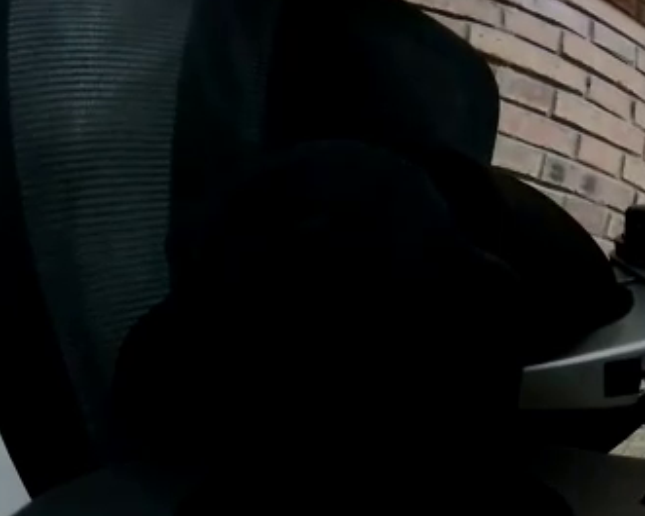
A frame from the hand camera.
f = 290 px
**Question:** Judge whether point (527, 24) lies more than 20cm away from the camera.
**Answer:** Yes.

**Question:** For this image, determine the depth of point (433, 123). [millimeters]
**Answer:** 299mm.

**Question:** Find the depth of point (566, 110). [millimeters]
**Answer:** 379mm.

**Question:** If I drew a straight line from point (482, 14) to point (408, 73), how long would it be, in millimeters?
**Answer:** 278mm.

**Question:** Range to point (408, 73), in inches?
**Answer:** 10.8in.

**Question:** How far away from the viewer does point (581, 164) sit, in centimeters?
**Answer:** 39.9cm.

